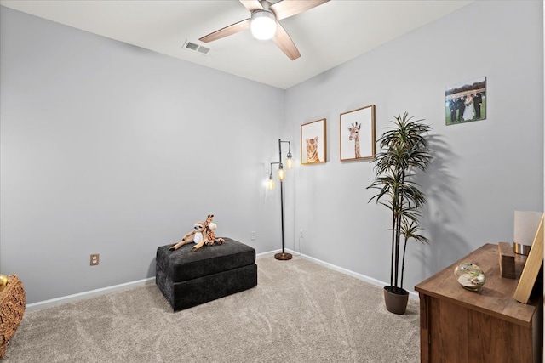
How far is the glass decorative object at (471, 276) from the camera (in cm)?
118.0
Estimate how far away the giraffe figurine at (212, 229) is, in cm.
294.9
